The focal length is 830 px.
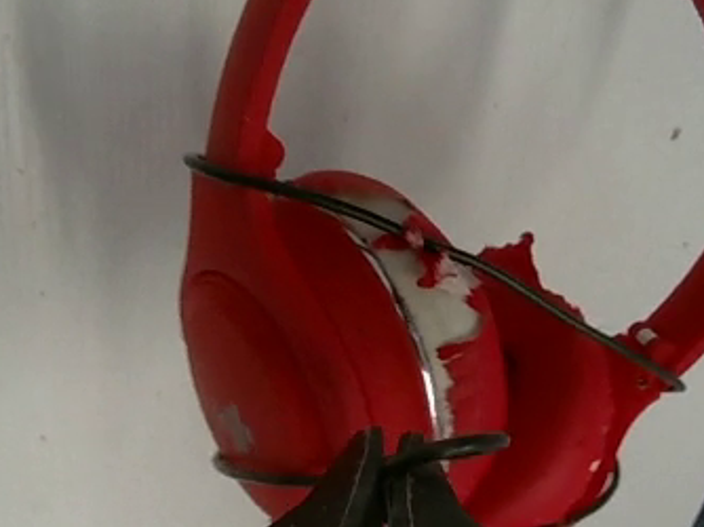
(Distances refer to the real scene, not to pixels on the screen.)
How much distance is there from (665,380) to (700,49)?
0.22 metres

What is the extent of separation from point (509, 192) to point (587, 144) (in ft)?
0.15

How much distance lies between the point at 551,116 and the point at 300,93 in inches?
4.70

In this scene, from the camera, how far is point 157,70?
279 millimetres

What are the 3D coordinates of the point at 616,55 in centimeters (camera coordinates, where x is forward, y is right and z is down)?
(36.1, 11.6, -9.0)

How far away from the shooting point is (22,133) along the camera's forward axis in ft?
0.89

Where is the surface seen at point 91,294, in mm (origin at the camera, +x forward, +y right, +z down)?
(305, -93, 12)

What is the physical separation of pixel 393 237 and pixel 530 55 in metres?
0.19

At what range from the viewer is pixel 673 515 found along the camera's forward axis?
0.60 metres

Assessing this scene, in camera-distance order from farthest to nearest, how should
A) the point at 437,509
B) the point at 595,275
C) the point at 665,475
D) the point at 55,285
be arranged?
the point at 665,475 > the point at 595,275 > the point at 55,285 > the point at 437,509

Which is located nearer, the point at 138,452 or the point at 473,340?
the point at 473,340

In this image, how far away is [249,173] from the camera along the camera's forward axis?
173 millimetres

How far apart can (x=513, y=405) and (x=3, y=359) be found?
0.631 feet

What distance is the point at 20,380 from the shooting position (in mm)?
307

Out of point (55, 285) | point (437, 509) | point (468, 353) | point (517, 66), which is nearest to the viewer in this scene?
point (437, 509)

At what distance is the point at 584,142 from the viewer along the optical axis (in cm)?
37.6

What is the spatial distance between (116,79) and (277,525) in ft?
0.69

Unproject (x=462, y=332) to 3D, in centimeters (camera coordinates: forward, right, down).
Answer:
(17.8, 2.4, 1.5)

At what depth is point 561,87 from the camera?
1.169ft

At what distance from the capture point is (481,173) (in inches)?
14.11

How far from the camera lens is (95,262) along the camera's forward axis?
0.30m

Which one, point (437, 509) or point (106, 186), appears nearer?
point (437, 509)

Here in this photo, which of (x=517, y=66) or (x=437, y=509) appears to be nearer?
(x=437, y=509)
